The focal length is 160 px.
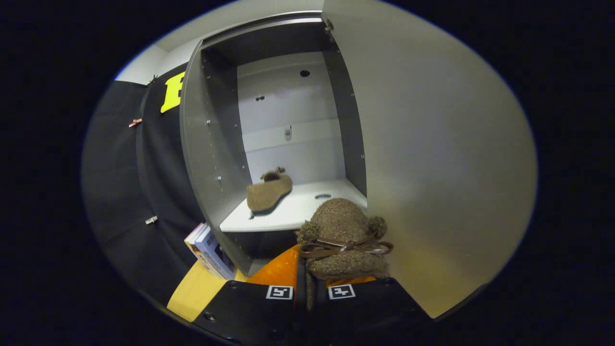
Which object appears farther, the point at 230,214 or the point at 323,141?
the point at 323,141

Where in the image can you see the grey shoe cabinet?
[211,144]

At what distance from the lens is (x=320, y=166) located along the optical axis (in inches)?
21.34

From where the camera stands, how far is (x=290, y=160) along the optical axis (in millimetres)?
536

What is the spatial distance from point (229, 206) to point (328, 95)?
20.20 inches

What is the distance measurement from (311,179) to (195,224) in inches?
26.75

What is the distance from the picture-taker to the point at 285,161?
53.6 cm

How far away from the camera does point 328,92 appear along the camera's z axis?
0.47 metres

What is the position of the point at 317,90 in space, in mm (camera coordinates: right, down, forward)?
(19, -345, 469)

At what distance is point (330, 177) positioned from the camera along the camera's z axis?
21.69 inches

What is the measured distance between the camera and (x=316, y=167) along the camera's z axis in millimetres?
543

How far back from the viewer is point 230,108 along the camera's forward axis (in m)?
0.42

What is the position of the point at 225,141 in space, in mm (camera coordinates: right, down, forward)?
(-252, -114, 388)

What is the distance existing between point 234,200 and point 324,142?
1.186 feet

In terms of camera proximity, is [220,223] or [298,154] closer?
[220,223]

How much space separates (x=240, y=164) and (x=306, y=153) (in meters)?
0.23

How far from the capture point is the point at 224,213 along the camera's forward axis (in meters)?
0.34
